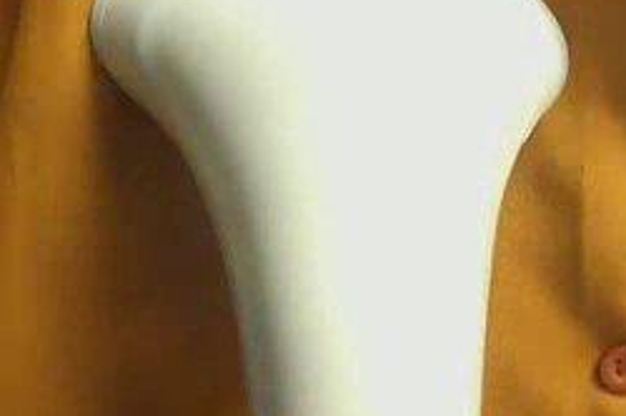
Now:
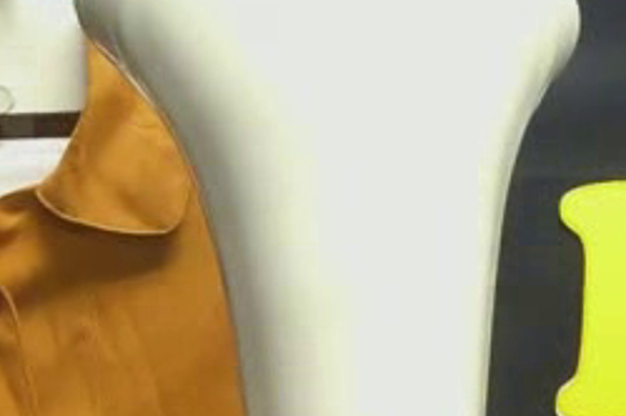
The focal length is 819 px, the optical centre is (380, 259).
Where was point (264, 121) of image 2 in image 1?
moved
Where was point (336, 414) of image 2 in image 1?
moved
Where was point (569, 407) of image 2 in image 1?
out of view
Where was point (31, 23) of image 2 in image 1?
out of view
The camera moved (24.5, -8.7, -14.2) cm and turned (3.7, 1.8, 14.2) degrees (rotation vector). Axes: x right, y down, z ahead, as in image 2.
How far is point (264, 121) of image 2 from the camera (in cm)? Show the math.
Match in image 1: it moved, so can't triangulate
Estimated depth ≈ 10.8 cm
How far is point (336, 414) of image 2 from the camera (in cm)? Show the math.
Match in image 1: it moved, so can't triangulate
Estimated depth ≈ 10.5 cm
